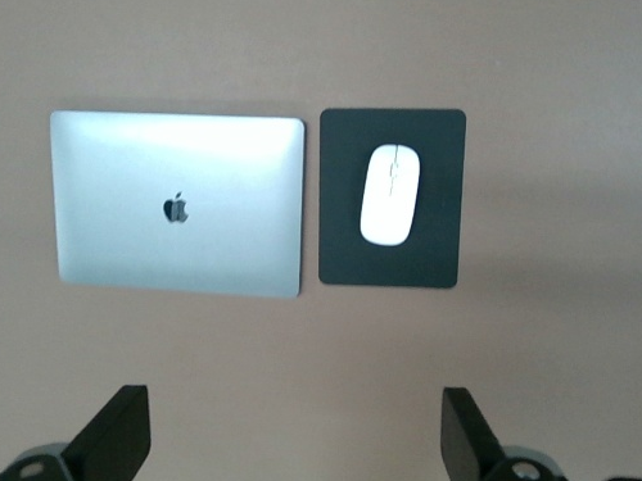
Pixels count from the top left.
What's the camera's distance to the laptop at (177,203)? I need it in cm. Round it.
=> around 59 cm
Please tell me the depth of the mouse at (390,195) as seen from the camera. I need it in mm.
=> around 556 mm
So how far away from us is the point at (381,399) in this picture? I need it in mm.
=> around 625 mm
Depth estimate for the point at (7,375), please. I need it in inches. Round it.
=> around 26 in
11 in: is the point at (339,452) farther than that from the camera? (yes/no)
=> yes
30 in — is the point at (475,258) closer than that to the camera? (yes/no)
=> yes
